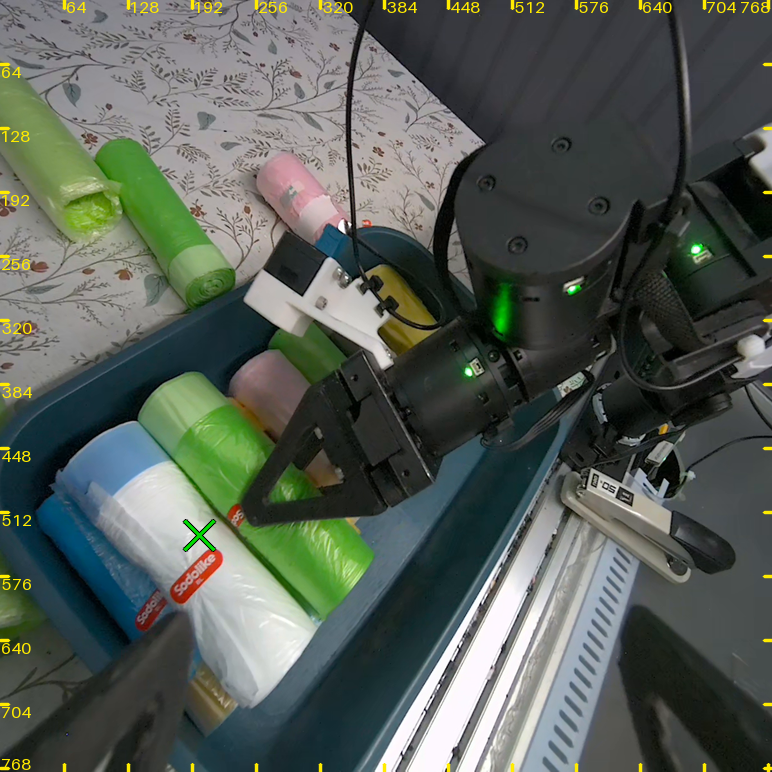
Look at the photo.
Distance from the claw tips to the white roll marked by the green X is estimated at 159 millimeters.
